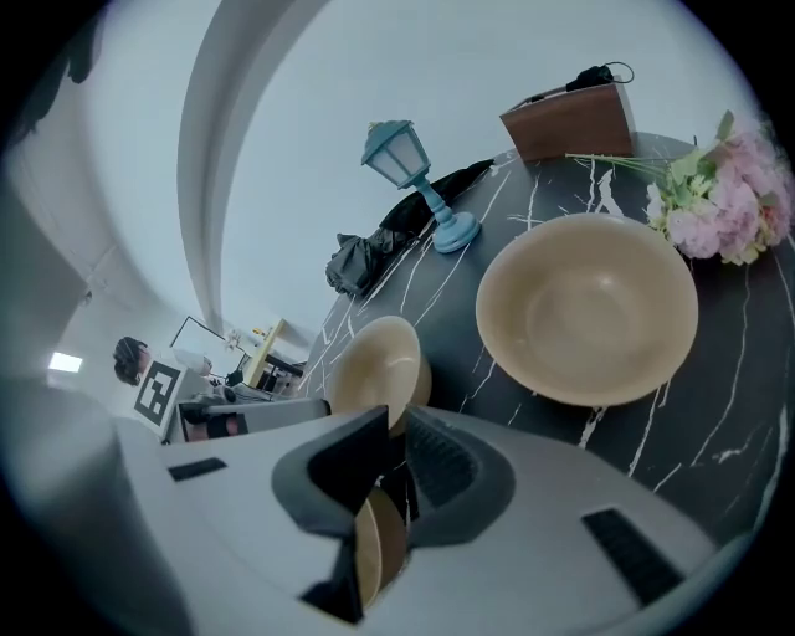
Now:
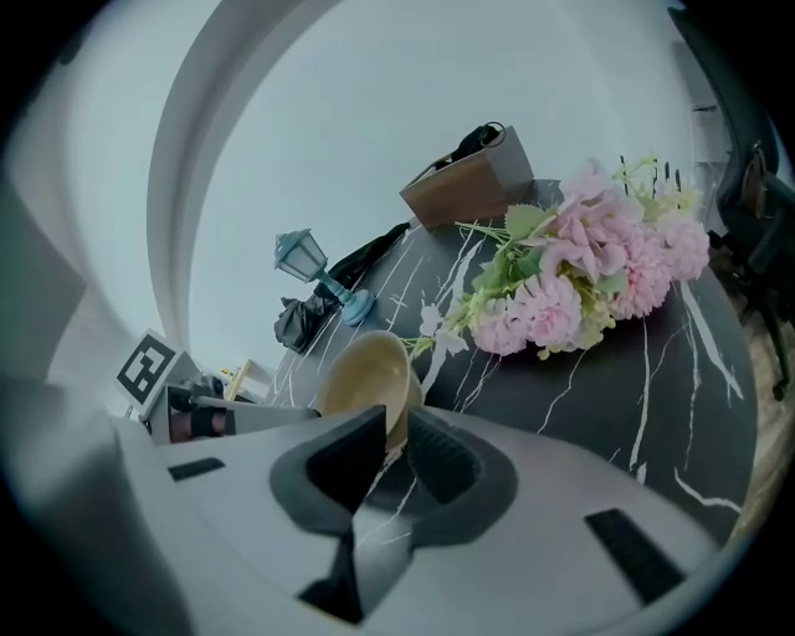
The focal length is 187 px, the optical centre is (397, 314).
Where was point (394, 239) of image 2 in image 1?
[477, 174]
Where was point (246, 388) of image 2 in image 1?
[278, 349]
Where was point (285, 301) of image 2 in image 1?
[341, 238]
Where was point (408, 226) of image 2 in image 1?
[492, 163]
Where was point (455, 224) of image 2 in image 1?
[566, 156]
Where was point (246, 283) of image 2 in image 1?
[287, 232]
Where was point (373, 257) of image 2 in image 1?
[453, 191]
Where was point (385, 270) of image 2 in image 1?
[479, 199]
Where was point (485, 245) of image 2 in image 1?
[617, 173]
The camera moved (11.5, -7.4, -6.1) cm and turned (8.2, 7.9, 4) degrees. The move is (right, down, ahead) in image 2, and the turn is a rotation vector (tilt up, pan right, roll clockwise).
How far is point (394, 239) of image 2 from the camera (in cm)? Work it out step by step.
In image 1: (477, 174)
Lens distortion: too large to triangulate
Depth by eye: about 47.8 cm
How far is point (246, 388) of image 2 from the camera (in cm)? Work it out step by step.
In image 1: (278, 349)
Lens distortion: too large to triangulate
Depth by eye: about 195.9 cm
